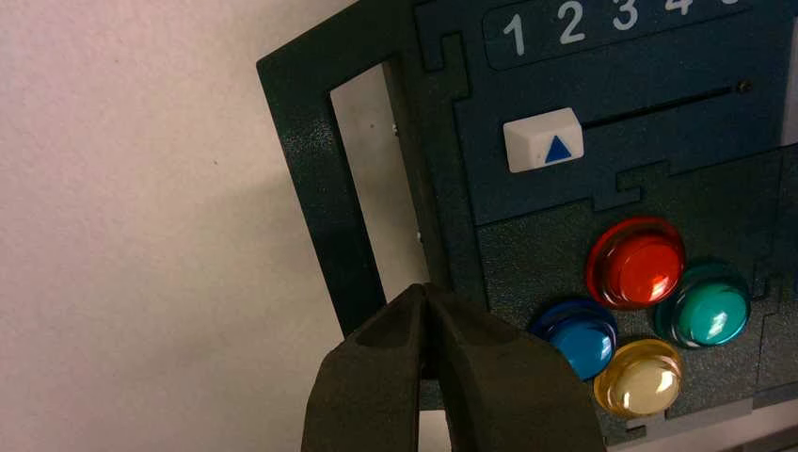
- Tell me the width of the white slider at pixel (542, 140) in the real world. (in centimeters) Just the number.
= 1.4
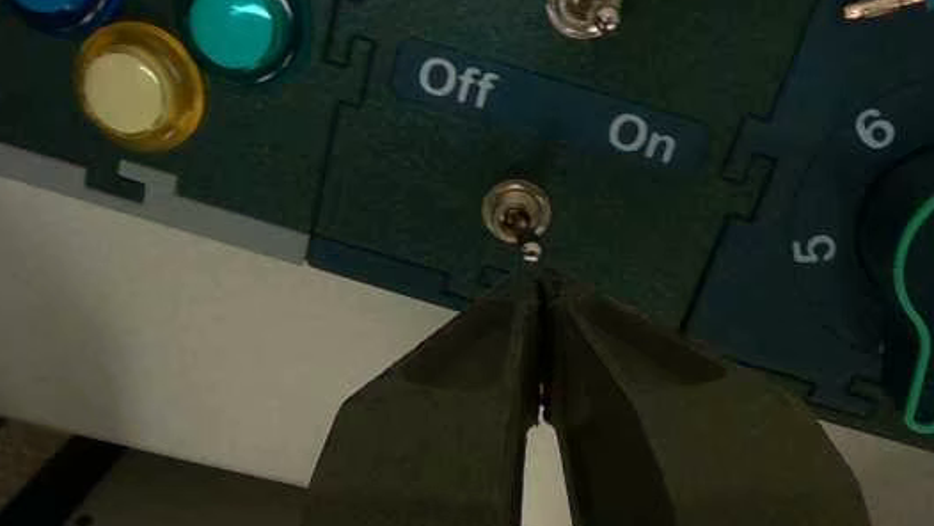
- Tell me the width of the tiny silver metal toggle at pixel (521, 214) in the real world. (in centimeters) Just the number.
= 1.7
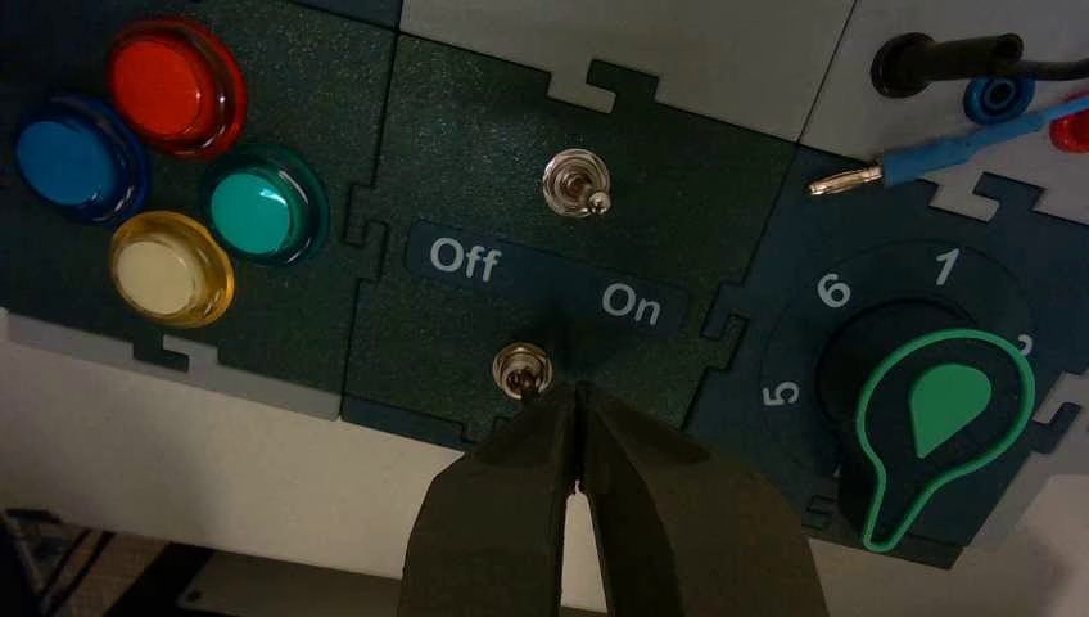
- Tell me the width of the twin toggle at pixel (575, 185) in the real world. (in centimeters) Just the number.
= 1.7
